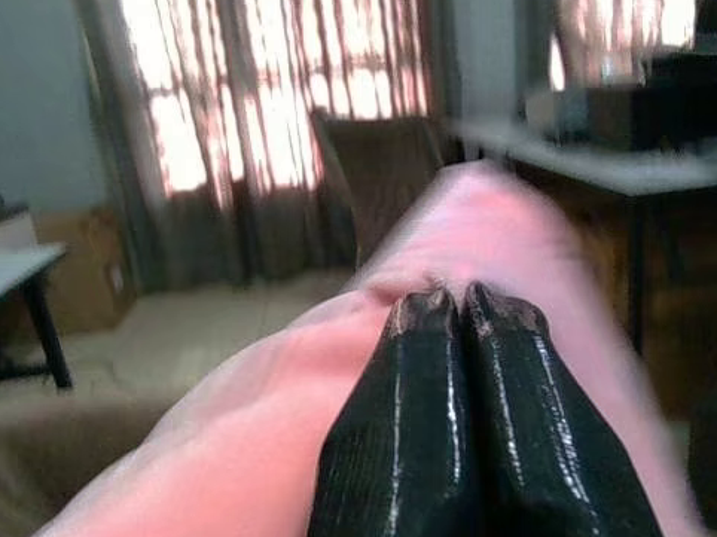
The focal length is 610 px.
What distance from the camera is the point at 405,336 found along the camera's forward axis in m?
0.08

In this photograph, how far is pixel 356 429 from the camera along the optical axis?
66 millimetres

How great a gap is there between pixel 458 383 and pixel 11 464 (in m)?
0.66

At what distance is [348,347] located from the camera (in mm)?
117

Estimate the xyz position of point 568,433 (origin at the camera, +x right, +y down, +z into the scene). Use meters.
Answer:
(0.022, 0.017, 0.062)

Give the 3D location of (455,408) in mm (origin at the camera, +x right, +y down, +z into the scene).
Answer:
(11, 15, 66)

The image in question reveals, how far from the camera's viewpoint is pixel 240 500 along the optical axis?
0.08m

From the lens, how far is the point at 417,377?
6.9 centimetres

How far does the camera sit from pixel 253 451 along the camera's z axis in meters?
0.09

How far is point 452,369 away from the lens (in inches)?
2.78

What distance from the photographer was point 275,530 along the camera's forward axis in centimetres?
7.7

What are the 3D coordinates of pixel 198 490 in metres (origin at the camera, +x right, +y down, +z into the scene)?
(-0.023, 0.032, 0.090)

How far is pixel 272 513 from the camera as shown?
7.9cm
